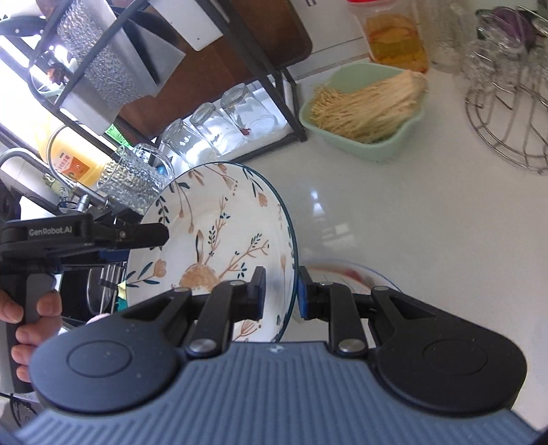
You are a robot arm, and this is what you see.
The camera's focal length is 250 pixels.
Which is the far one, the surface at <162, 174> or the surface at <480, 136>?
My answer is the surface at <162, 174>.

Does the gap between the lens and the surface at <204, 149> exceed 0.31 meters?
yes

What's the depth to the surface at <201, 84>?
0.363 meters or so.

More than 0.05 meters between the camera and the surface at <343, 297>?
yes

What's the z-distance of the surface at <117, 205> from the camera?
Estimated at 0.623 meters.

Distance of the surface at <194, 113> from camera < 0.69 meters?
yes

